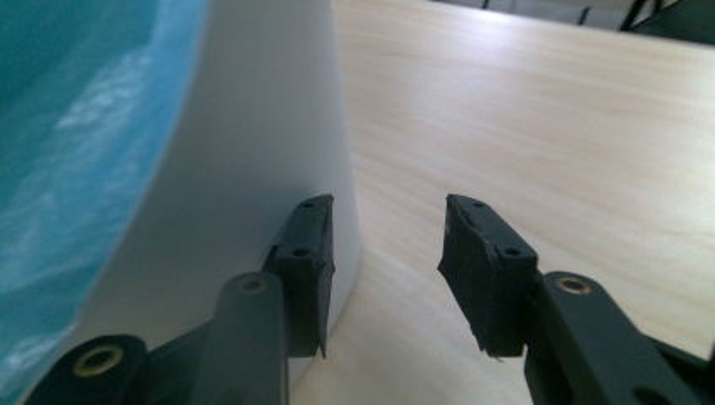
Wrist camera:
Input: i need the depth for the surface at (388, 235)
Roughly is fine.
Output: 20 cm
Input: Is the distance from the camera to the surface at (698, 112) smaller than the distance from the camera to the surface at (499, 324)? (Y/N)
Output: N
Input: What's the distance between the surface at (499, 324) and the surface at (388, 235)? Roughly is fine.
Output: 12 cm
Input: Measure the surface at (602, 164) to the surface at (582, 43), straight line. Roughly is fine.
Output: 15 cm
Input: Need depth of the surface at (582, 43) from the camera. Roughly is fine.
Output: 31 cm
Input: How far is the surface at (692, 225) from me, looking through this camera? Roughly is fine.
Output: 18 cm
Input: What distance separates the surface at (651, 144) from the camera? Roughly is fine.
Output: 22 cm
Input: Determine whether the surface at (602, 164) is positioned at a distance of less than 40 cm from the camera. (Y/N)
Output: Y
